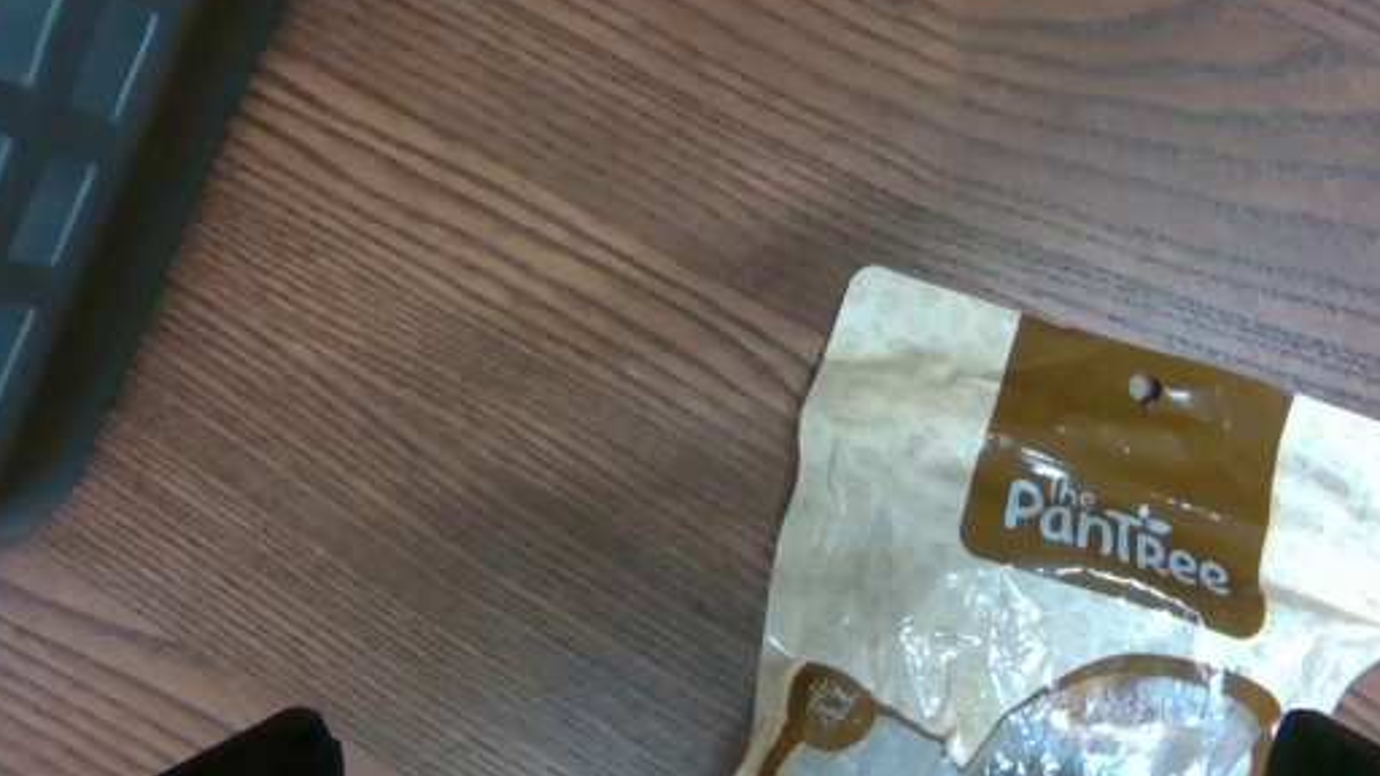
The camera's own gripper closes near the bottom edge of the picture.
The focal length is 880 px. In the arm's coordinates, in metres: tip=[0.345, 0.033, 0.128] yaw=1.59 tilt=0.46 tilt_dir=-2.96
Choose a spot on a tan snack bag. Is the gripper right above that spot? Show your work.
Tan snack bag: pixel (1117, 545)
Spot straight below the gripper: (823, 589)
Offset right in the picture ≈ 0.067 m
Offset up in the picture ≈ 0.013 m
Picture right, in the arm's axes = (cos(yaw), sin(yaw)) = (cos(1.59), sin(1.59)) = (-0.019, 1.000)
Picture up, in the arm's axes = (-sin(yaw), cos(yaw)) = (-1.000, -0.019)
Move = offset right × picture right + offset up × picture up = 0.067 × (-0.019, 1.000) + 0.013 × (-1.000, -0.019) = (-0.014, 0.067) m
New position = tip + move = (0.345, 0.033) + (-0.014, 0.067) = (0.331, 0.100) m
Distance to move = √((-0.014)² + 0.067²) = 0.068 m
Lined up (within 0.02 m)? 0.068 ≥ 0.02, so no
